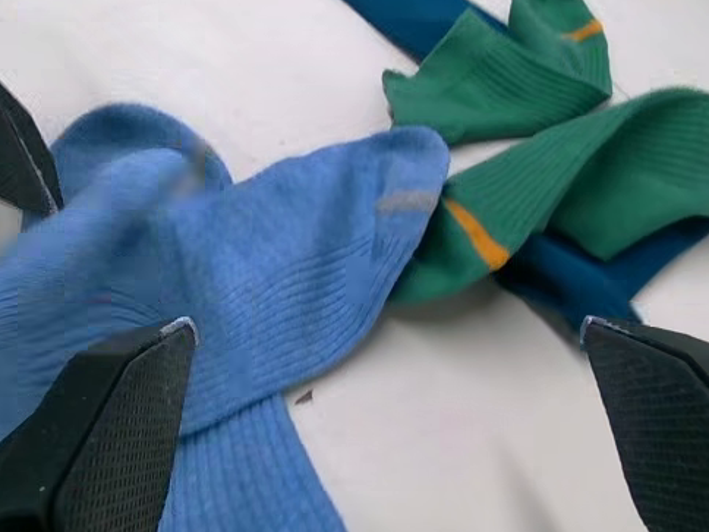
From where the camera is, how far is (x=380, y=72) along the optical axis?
30.6 cm

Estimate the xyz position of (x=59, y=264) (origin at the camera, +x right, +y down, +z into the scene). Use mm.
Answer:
(-71, 0, 135)

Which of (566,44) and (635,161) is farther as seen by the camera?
(566,44)

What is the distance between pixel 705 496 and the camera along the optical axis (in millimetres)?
70

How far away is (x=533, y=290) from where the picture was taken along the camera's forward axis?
208mm

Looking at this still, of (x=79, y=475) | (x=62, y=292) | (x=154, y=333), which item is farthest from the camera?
(x=62, y=292)

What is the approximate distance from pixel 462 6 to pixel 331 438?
0.28 metres

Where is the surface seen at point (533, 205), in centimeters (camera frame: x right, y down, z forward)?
(6.2, -2.0, 19.8)

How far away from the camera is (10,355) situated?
0.13 meters

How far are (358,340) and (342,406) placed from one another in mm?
22

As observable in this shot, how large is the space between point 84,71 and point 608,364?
26.8 centimetres

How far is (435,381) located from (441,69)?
6.69 inches

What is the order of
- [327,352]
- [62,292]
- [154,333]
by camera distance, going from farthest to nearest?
[327,352] → [62,292] → [154,333]

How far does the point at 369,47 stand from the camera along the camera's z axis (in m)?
0.32

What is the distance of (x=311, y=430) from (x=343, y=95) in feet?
0.58

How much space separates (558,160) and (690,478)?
0.16 m

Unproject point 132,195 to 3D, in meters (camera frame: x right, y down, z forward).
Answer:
(-0.062, -0.019, 0.157)

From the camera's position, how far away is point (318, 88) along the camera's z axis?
28.7cm

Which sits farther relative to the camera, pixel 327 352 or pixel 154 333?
pixel 327 352

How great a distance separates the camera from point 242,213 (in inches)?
8.31

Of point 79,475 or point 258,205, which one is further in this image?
point 258,205

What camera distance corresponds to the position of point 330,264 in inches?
7.88

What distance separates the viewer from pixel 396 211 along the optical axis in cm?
20.4
